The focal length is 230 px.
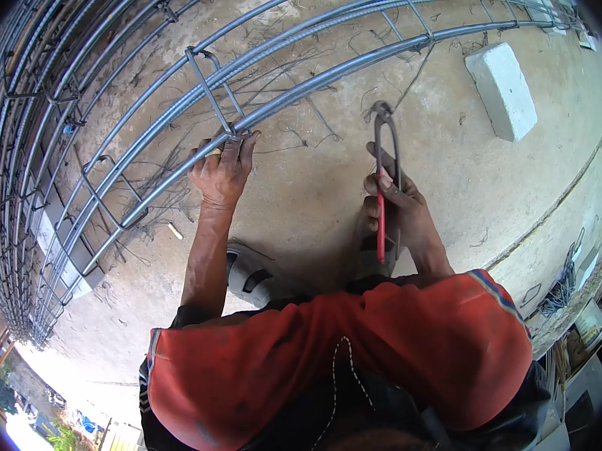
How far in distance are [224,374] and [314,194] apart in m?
0.348

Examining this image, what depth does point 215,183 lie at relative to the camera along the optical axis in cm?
27.5

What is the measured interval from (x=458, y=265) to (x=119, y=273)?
943mm

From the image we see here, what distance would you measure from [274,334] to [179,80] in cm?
43.4

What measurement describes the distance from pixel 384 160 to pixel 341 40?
239mm

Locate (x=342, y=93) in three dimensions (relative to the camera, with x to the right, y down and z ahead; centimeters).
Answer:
(7.3, -22.8, 34.9)

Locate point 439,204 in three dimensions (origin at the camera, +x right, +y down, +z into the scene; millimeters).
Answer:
(302, -45, 440)

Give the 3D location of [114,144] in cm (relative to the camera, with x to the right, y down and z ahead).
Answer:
(-40.3, -17.5, 35.9)

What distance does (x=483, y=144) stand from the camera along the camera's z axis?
14.88 inches

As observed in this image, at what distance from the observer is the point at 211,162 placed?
264 millimetres

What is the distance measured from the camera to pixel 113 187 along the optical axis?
39.1cm

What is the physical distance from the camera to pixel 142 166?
0.387 metres

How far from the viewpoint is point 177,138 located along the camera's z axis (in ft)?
1.210

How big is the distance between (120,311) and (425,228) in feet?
2.905

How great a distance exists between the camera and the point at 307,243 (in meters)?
0.472

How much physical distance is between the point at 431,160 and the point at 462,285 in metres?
0.370

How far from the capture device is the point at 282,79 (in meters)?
0.336

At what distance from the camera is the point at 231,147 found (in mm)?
271
